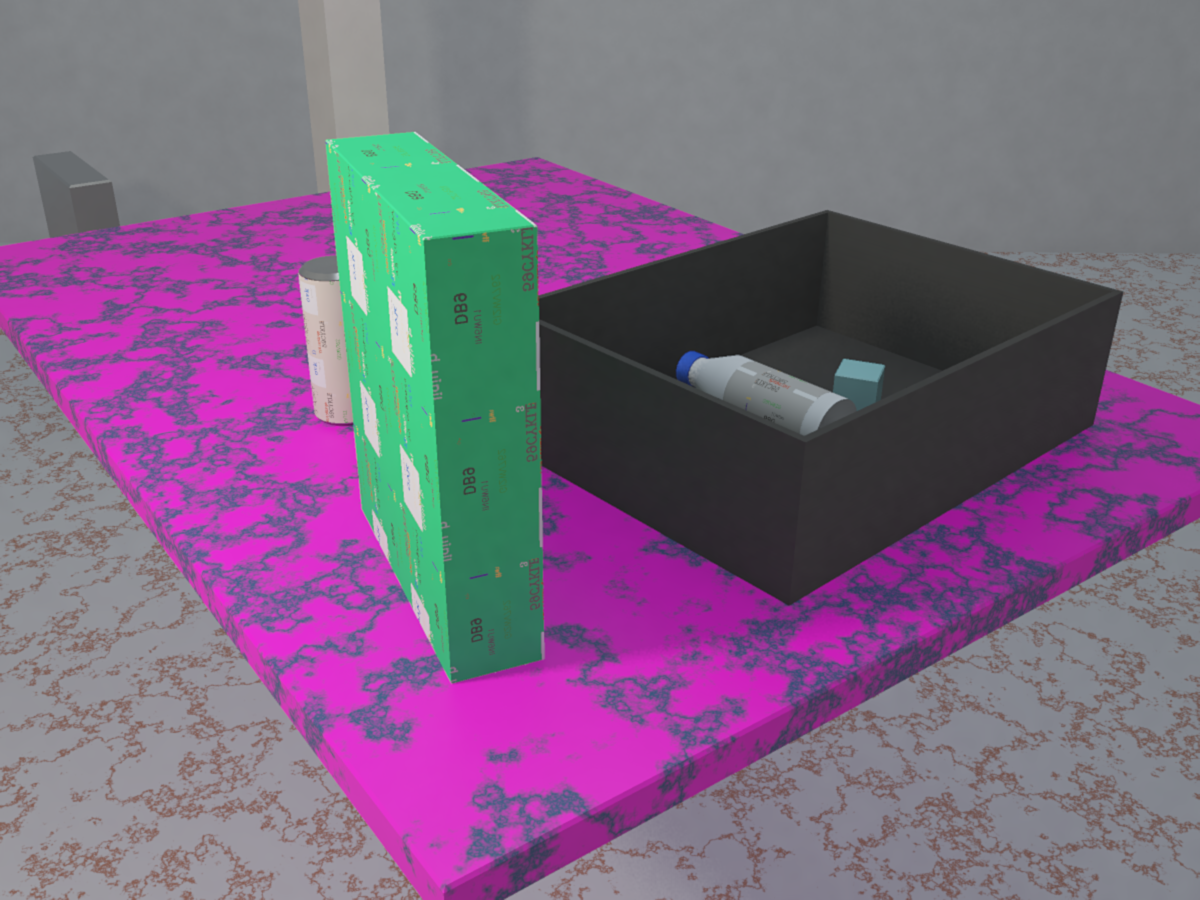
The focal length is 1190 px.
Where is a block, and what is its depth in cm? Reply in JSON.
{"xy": [859, 382], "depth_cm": 99.7}
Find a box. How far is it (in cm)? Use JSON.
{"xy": [445, 392], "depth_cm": 61.2}
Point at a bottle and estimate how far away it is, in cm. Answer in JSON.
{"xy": [764, 391], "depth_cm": 94.9}
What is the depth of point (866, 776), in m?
1.67
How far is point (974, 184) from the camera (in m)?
3.63
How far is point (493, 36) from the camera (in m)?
3.43
